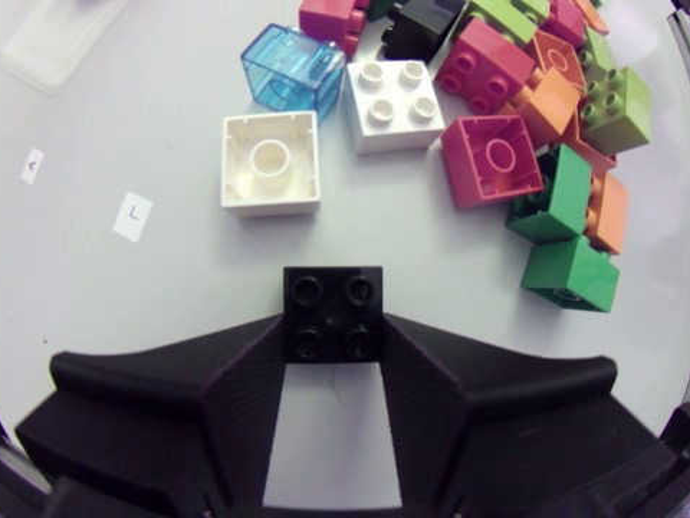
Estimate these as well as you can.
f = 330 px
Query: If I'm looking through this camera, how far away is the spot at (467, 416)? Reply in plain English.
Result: Maybe 4 centimeters.
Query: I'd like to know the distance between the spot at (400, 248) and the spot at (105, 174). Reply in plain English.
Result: Straight line: 13 centimeters.
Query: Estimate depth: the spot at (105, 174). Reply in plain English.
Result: Maybe 11 centimeters.
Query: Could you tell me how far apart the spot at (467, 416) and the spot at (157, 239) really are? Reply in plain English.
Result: Approximately 12 centimeters.
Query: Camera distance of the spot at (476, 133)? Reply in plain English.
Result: 11 centimeters from the camera.
